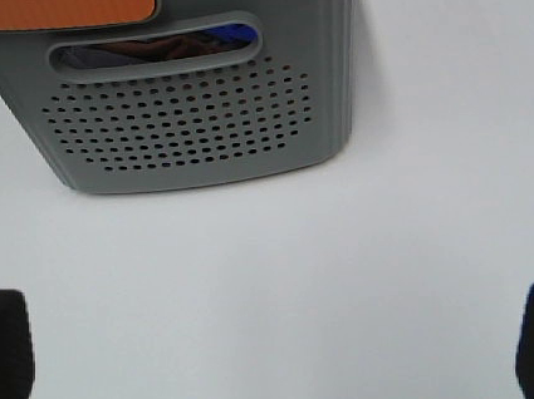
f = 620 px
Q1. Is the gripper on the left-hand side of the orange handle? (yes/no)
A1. no

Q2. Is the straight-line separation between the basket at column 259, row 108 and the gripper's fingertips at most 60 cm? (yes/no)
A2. yes

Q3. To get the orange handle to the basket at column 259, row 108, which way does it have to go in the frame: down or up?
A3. down

